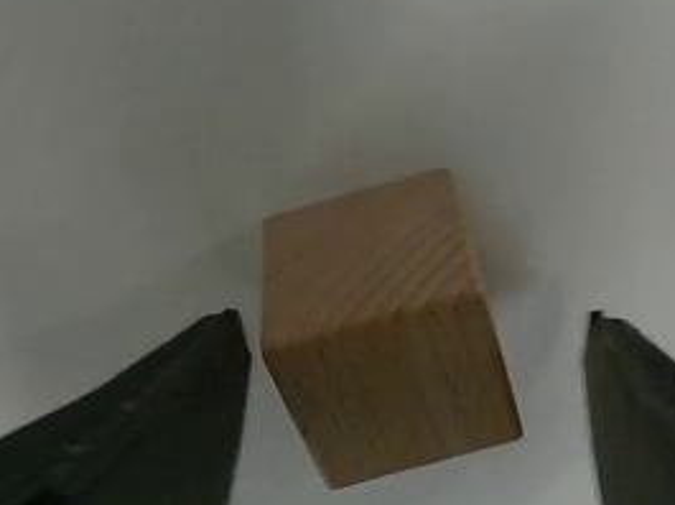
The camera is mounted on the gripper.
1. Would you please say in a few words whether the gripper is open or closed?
The gripper is open.
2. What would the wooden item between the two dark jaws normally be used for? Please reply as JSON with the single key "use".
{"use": "stacking and building in play"}
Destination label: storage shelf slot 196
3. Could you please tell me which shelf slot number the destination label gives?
The label gives shelf slot 196.
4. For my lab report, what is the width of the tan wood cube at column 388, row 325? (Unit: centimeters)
2.9 cm
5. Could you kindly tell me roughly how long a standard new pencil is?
A standard new pencil is about 19 centimetres long.
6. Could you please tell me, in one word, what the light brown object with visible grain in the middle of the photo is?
Block
